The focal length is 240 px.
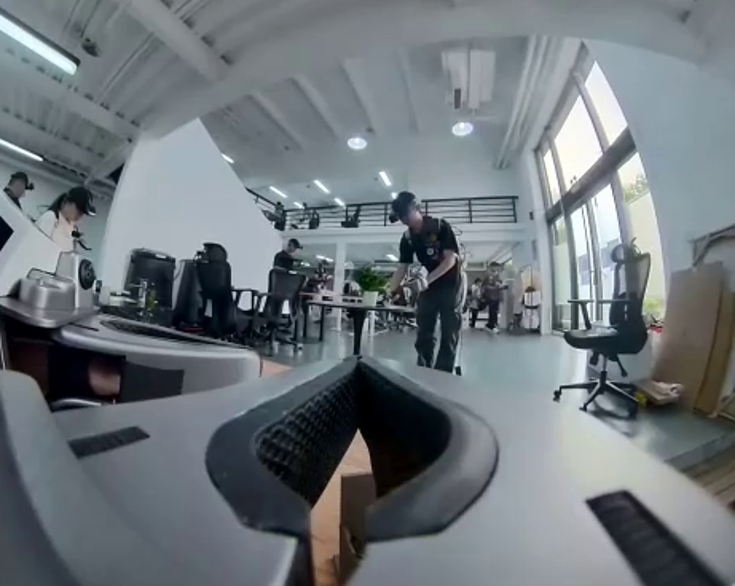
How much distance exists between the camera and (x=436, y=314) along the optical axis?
193.8 centimetres

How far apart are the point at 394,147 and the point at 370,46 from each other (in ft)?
17.562

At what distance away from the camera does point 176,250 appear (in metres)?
2.870

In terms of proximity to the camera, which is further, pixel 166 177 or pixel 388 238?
pixel 388 238

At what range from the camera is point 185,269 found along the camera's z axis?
9.852ft

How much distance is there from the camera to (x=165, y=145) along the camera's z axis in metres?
2.170

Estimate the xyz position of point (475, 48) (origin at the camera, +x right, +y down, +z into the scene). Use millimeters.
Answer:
(1966, -4132, 2631)

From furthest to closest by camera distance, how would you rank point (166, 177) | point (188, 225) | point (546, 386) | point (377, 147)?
1. point (377, 147)
2. point (188, 225)
3. point (166, 177)
4. point (546, 386)

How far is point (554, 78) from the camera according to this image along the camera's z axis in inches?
91.09

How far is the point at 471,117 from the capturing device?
4268 millimetres

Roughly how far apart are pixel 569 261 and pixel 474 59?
3.931 m

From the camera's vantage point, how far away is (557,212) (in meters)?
3.629

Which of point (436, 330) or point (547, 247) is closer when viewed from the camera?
point (436, 330)

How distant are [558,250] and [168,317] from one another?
18.545 ft

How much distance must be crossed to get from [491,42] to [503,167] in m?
3.316

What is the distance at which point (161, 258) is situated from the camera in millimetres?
2421

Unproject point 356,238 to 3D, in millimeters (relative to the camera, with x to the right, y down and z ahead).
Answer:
(-283, -1382, 5947)
